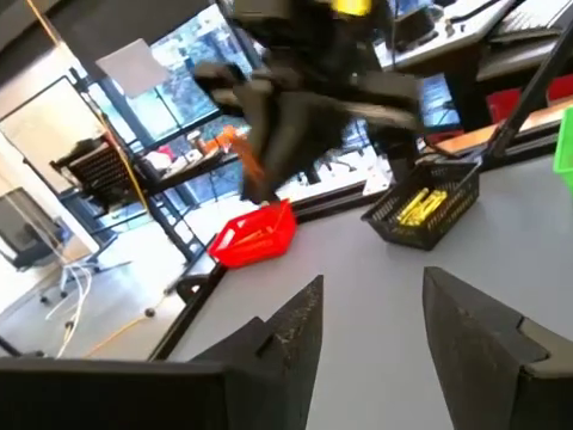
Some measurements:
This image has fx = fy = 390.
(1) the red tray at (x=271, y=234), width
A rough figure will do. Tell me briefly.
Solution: I'd say 7 inches.
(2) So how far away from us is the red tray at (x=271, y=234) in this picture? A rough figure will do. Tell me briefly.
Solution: That's 27 inches.
